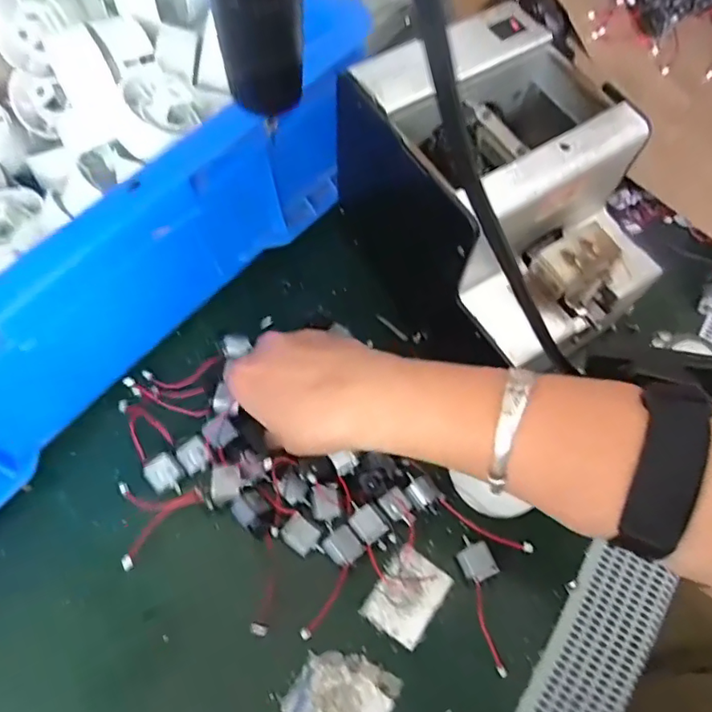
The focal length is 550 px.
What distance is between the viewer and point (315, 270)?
1.358ft

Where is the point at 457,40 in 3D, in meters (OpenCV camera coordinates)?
(0.060, -0.185, 0.318)

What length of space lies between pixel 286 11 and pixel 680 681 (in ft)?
1.452

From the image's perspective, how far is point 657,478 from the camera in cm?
20.0

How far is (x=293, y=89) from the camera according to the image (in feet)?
0.832

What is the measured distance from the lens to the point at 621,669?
0.301m

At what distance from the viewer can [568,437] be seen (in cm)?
22.5

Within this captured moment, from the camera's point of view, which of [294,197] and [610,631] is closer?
[610,631]

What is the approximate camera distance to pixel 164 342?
0.387m

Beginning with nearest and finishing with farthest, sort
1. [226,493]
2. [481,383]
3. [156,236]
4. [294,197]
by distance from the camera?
1. [481,383]
2. [156,236]
3. [226,493]
4. [294,197]

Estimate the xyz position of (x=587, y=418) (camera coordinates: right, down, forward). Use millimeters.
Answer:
(97, 26, 225)

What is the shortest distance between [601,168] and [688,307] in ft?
0.565

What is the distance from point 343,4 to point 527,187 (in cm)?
16.3

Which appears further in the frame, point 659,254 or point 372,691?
point 659,254

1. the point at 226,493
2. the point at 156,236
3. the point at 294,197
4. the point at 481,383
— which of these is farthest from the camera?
the point at 294,197

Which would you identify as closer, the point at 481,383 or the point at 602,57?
the point at 481,383

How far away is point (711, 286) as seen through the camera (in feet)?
1.297

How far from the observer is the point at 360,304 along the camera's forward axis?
16.06 inches

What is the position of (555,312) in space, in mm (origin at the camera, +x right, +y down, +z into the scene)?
(117, -25, 314)

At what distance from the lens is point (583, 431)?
8.77 inches

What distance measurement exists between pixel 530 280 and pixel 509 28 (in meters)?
0.146

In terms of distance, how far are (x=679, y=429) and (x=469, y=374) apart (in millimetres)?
88
